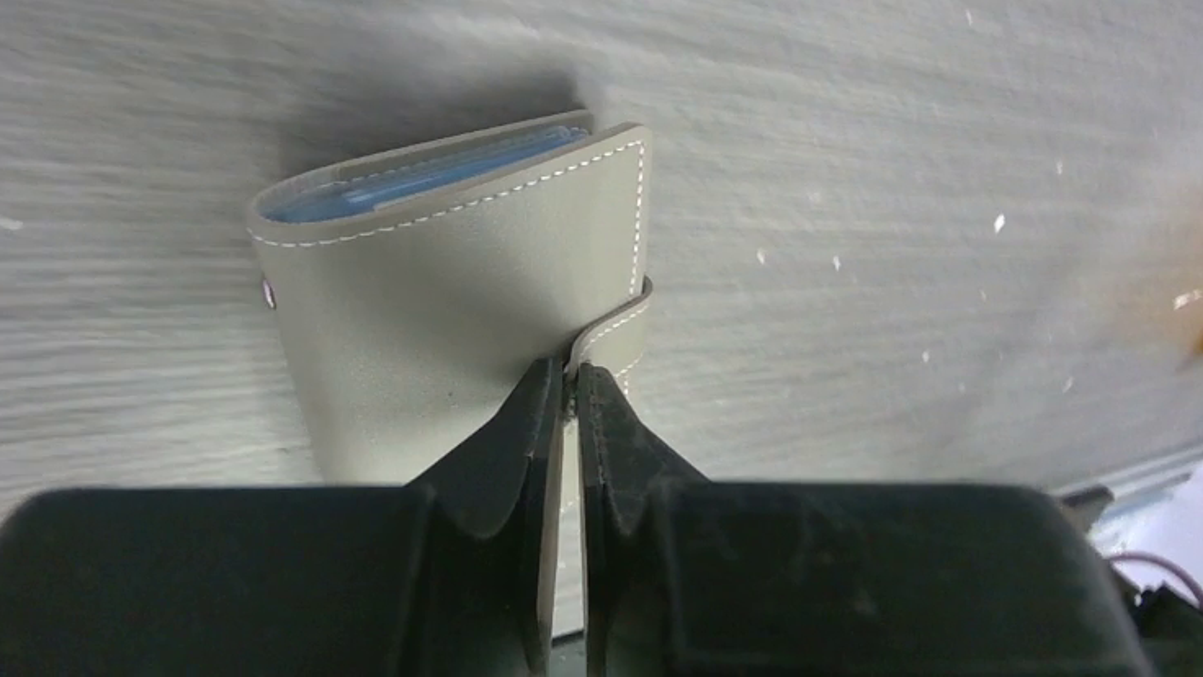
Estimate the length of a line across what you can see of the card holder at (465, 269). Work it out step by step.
True size: about 7.6 cm
Edge pixels: (284, 347), (644, 243)
Size in pixels = sqrt((644 - 284)^2 + (347 - 243)^2) = 375 px
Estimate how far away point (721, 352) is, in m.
0.225
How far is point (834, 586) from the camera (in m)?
0.031
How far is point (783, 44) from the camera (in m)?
0.169
